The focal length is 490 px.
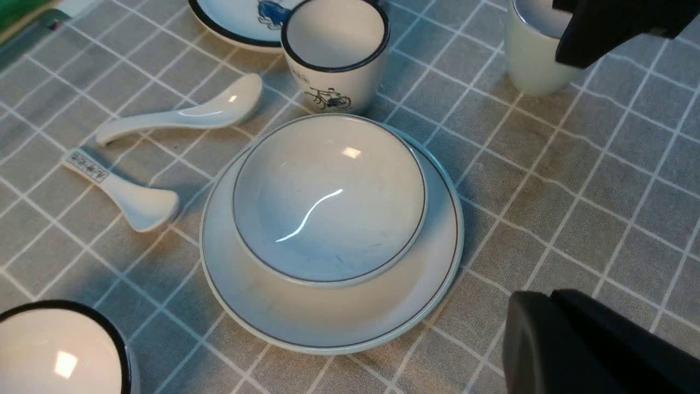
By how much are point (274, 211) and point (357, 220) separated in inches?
2.33

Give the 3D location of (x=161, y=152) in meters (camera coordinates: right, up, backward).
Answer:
(-0.153, 0.040, -0.399)

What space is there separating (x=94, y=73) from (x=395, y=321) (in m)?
0.345

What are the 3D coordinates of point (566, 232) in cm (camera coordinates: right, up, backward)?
(15.2, -2.1, -35.3)

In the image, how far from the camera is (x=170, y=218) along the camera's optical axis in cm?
34.3

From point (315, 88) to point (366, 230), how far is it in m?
0.107

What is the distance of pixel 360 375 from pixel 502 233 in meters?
0.141

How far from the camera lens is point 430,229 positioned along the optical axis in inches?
13.52

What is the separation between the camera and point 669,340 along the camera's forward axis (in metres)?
0.314

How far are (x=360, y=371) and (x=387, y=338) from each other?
30mm

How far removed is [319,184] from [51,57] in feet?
0.946

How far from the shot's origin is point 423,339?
1.043 feet

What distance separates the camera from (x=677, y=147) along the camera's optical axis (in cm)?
38.3

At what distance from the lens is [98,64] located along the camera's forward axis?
44.6 centimetres

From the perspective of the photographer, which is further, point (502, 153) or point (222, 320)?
point (502, 153)

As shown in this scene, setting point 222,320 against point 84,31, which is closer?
point 222,320

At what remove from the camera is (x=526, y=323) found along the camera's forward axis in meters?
0.100

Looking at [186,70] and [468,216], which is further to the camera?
[186,70]

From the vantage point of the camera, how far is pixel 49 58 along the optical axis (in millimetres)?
451

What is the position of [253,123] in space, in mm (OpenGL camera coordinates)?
(-82, 66, -409)

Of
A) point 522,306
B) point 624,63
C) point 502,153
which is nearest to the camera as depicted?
point 522,306

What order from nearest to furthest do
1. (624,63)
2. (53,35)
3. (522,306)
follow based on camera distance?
1. (522,306)
2. (624,63)
3. (53,35)

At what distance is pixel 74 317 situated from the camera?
28.4cm
